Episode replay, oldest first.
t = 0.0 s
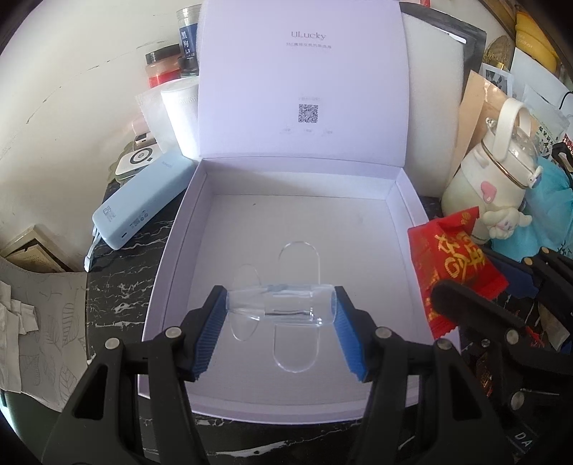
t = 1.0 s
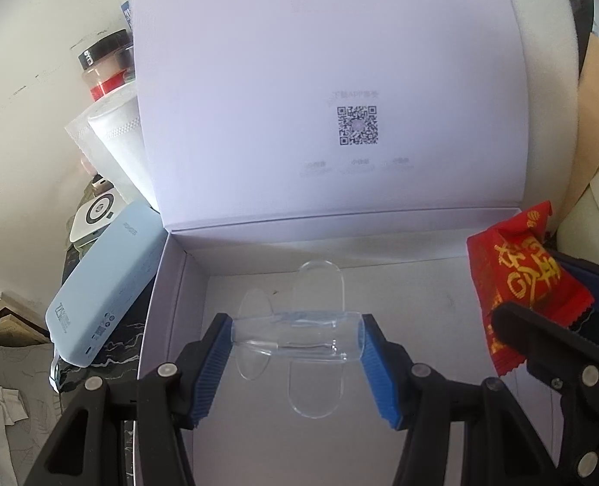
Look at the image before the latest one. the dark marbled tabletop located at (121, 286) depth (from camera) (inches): 7.5
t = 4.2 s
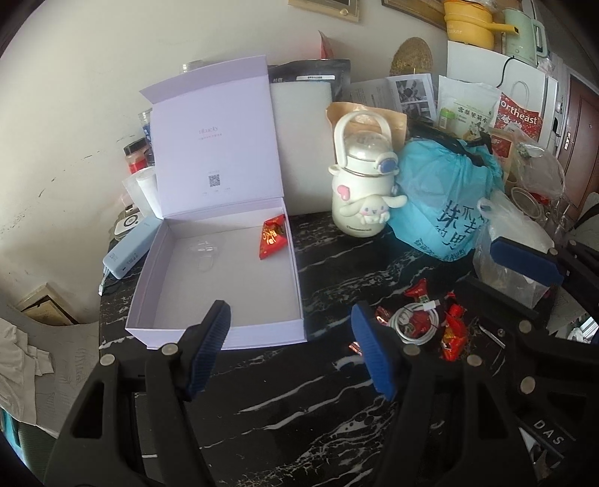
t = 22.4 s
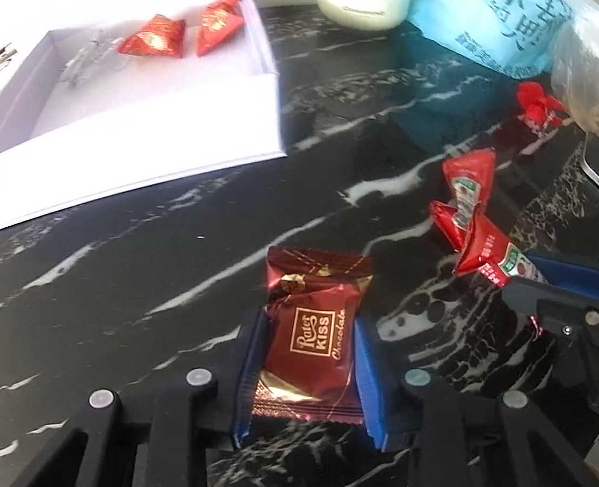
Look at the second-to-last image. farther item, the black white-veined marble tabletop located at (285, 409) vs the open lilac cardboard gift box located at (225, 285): open lilac cardboard gift box
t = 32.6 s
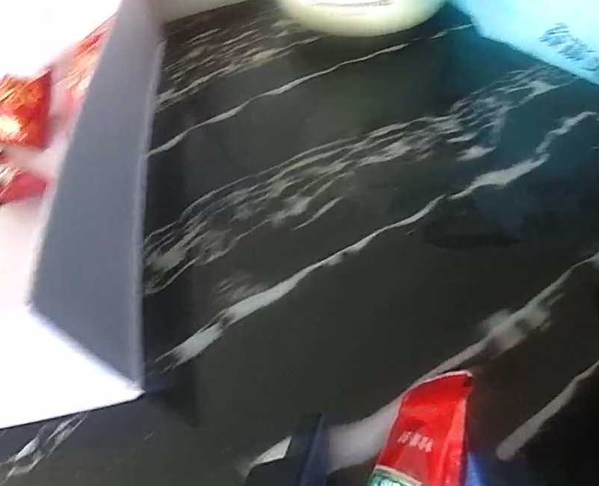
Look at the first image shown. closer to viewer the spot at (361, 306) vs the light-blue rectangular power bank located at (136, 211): spot at (361, 306)
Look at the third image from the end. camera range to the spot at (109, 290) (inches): 13.0
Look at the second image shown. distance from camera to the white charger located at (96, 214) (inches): 8.7
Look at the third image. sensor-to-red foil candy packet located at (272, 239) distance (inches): 13.8
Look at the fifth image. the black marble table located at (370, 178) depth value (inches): 6.9
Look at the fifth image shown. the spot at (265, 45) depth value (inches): 9.7
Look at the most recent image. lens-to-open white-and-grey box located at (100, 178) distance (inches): 5.8
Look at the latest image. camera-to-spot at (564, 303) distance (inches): 5.3
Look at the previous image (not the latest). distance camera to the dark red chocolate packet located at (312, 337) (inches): 4.6
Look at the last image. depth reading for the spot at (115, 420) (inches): 5.4
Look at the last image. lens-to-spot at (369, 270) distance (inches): 6.0
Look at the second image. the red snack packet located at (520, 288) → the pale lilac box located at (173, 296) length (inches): 6.7
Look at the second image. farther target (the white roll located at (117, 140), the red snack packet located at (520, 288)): white roll
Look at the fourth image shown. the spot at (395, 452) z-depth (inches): 4.7
